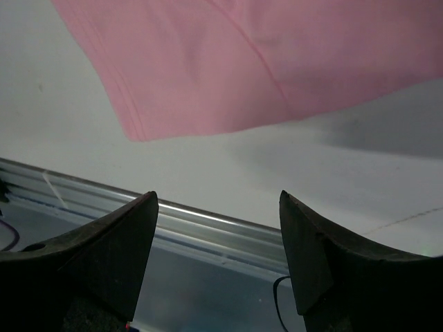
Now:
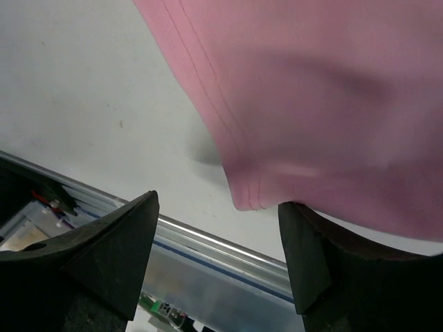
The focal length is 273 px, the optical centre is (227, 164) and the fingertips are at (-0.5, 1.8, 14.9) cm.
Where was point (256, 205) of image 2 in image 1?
[141, 135]
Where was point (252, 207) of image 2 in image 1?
[139, 138]
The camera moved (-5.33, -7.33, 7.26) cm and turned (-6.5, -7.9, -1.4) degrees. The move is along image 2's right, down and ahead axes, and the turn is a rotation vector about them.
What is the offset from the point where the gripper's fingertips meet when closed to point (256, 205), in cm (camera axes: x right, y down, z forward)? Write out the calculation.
Same point in image 1: (141, 135)
Lens distortion: small
Corrected for the turn = (141, 135) rotated by (6.5, 7.9, 1.4) degrees = (181, 103)
Shift in y = 103 - 205 = -102 px
Pixels from centre = 103 - 164 = -61 px
Depth = (focal length × move down - pixels from centre × move ahead) / shift = (273 × (-7.33) - (-61) × 7.26) / (-102) = (-2001.09 - (-442.86)) / (-102) = -1558.23 / (-102) = 15.3 cm
Right of the camera = (x - centre x) × depth / focal length = (256 - 227) × 15.3 / 273 = 1.6 cm
Down from the camera = (y - centre y) × depth / focal length = (205 - 164) × 15.3 / 273 = 2.3 cm
Offset = (right, down, depth) - fingertips = (1.6, 2.3, 15.3) - (-0.5, 1.8, 14.9) = (2.1, 0.5, 0.4) cm
Between the fingers? maybe
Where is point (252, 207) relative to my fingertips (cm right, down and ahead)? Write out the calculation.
Same point in image 1: (139, 138)
Lens distortion: small
Corrected for the turn = (139, 138) rotated by (6.5, 7.9, 1.4) degrees = (179, 106)
Shift in y = 106 - 207 = -101 px
Pixels from centre = 106 - 164 = -58 px
Depth = (focal length × move down - pixels from centre × move ahead) / shift = (273 × (-7.33) - (-58) × 7.26) / (-101) = (-2001.09 - (-421.08)) / (-101) = -1580.01 / (-101) = 15.6 cm
Right of the camera = (x - centre x) × depth / focal length = (252 - 227) × 15.6 / 273 = 1.4 cm
Down from the camera = (y - centre y) × depth / focal length = (207 - 164) × 15.6 / 273 = 2.5 cm
Offset = (right, down, depth) - fingertips = (1.4, 2.5, 15.6) - (-0.5, 1.8, 14.9) = (1.9, 0.7, 0.7) cm
Between the fingers? yes
